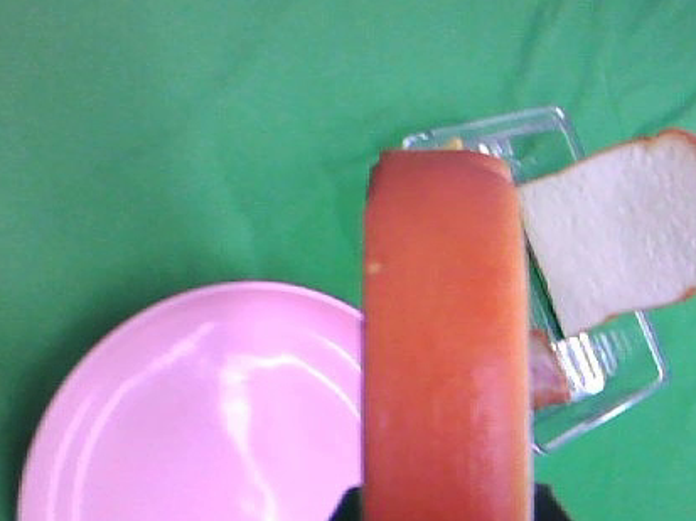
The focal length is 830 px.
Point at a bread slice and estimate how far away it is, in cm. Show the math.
Position in the image: (632, 228)
Endpoints: (607, 150), (665, 305)
Size in the image = sqrt((665 - 607)^2 + (305 - 150)^2) = 165 px
Physical size ≈ 9.9 cm
Depth = focal length * physical size / size in the image = 830 * 9.9 / 165 = 49.8 cm
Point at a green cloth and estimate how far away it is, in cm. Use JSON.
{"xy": [133, 134], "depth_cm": 41.7}
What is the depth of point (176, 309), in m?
0.377
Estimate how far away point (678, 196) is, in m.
0.477
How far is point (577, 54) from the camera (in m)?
0.642
